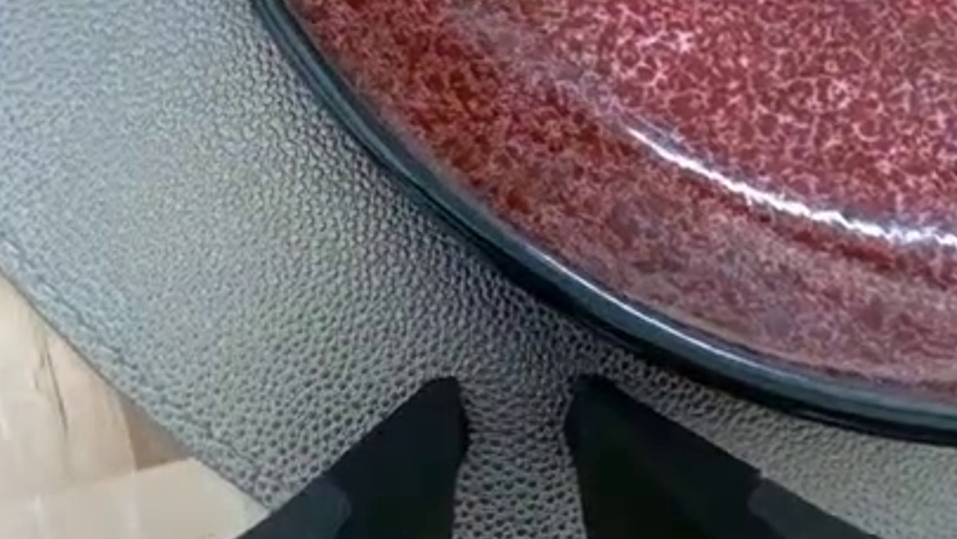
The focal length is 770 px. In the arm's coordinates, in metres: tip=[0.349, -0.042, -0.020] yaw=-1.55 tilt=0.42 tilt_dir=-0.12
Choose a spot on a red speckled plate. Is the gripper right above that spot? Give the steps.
Red speckled plate: pixel (809, 126)
Where the gripper would land: (521, 420)
Offset right in the image ≈ 0.041 m
Offset up in the image ≈ 0.041 m
Image right, in the arm's axes = (cos(yaw), sin(yaw)) = (cos(-1.55), sin(-1.55)) = (0.021, -1.000)
Image up, in the arm's axes = (-sin(yaw), cos(yaw)) = (1.000, 0.021)
Move = offset right × image right + offset up × image up = 0.041 × (0.021, -1.000) + 0.041 × (1.000, 0.021) = (0.042, -0.040) m
Target = tip + move = (0.349, -0.042) + (0.042, -0.040) = (0.391, -0.082) m
Distance to move = √(0.042² + (-0.040)²) = 0.058 m
Lined up (within 0.02 m)? 0.058 ≥ 0.02, so no
